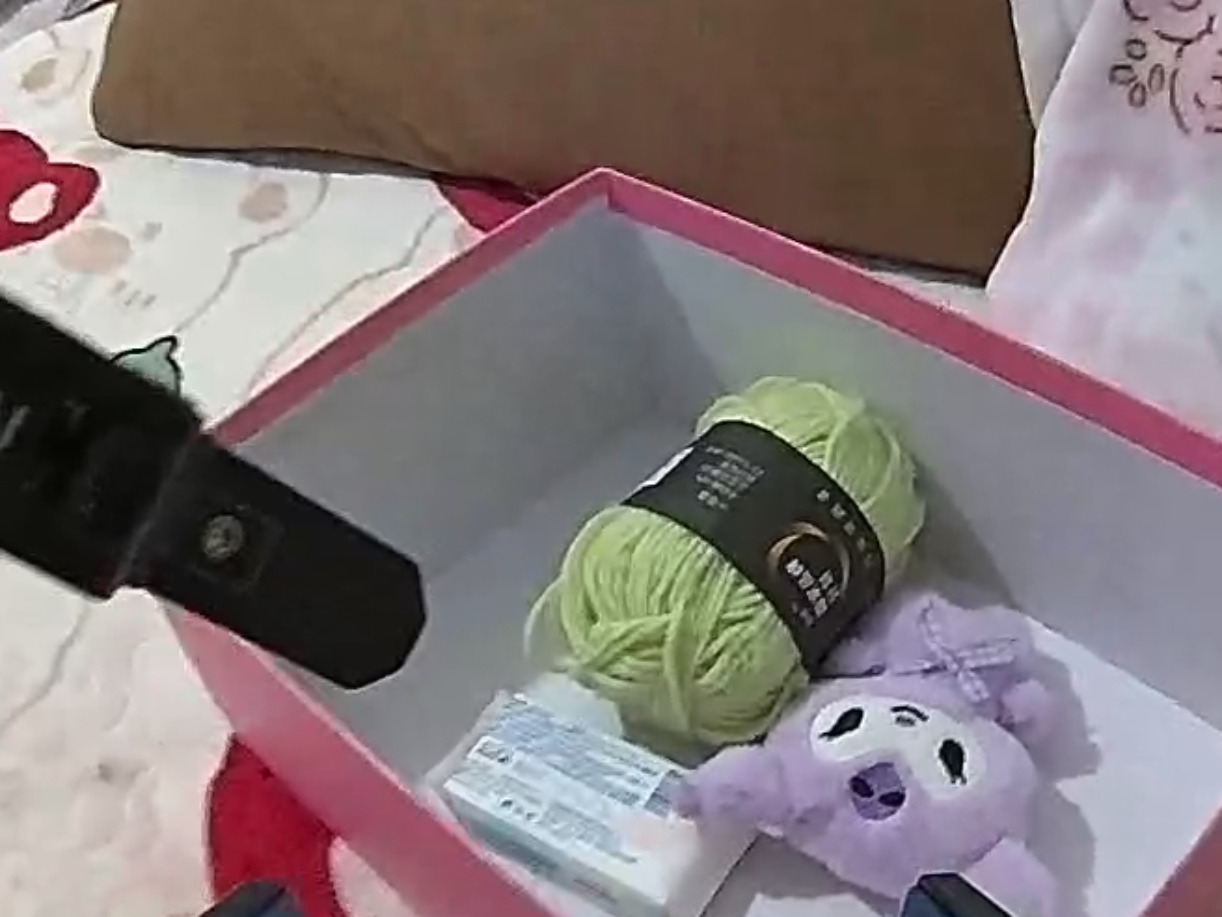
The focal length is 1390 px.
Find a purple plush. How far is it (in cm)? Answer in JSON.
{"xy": [896, 785], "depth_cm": 36.9}
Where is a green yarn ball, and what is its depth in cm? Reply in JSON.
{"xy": [649, 617], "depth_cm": 39.0}
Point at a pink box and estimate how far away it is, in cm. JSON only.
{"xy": [544, 373], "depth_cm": 49.0}
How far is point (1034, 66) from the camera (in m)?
0.434
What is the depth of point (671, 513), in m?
0.402
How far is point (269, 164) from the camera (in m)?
0.723
